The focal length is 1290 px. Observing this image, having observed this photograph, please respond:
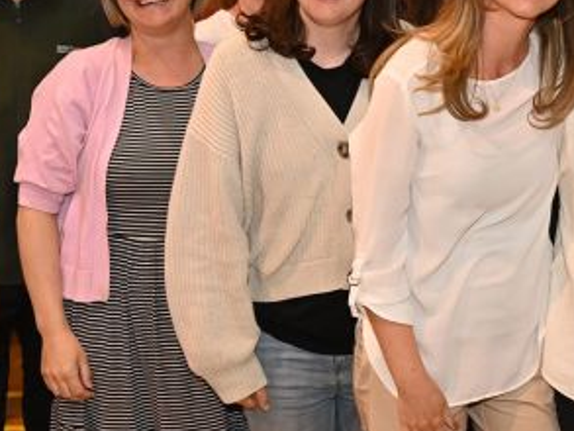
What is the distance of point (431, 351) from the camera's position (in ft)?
8.32

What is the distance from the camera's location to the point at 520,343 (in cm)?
256

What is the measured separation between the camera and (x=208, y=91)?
8.92 feet

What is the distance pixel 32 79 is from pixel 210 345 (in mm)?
977

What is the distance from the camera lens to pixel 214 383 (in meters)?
2.74

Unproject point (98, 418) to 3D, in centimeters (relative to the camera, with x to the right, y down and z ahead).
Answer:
(-42, 46, 294)

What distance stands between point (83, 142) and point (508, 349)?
1.06 m

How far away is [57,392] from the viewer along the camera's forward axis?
9.60 ft

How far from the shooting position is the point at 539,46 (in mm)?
2590

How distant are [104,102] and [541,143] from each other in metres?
0.99

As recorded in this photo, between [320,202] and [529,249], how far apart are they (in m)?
0.46

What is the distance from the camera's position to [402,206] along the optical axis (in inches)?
97.1

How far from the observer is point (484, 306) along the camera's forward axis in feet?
8.27

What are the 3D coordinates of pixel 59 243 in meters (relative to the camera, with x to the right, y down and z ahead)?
(-0.52, 0.07, 2.99)

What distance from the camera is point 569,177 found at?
2557mm

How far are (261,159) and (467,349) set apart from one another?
59cm

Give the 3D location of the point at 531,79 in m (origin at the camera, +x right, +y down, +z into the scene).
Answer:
(0.49, -0.27, 2.54)

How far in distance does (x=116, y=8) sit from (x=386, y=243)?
2.91 ft
